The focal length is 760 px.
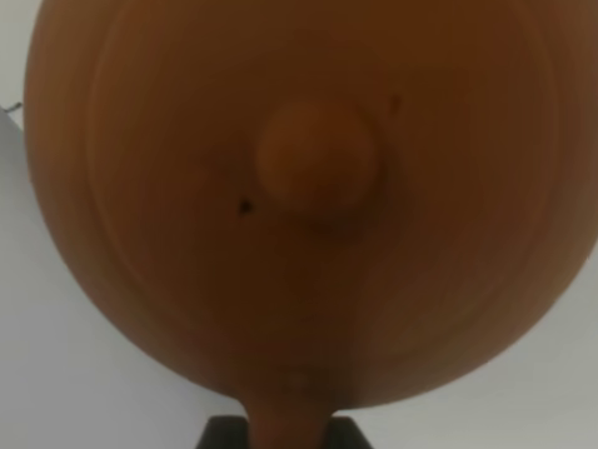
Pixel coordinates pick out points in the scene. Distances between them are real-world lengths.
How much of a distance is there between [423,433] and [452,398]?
0.019m

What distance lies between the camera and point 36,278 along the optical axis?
0.209m

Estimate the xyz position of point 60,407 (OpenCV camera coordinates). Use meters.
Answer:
(-0.070, 0.054, 0.222)

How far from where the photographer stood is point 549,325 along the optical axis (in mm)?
197

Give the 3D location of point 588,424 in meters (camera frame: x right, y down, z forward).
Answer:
(0.079, 0.055, 0.213)

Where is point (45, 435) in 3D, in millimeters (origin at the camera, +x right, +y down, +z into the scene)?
(-75, 62, 222)

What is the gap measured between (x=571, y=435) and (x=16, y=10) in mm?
181

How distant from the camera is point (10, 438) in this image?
0.718 ft

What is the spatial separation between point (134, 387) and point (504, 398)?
0.108m

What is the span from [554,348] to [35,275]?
0.461 ft

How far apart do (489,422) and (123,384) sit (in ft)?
0.355

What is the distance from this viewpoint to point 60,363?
0.219 m

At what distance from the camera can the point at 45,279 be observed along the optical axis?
0.209m

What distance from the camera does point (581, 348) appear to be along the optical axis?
19.9 cm

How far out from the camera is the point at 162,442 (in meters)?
0.238

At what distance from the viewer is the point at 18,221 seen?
202 mm

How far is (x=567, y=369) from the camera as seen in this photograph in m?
0.205
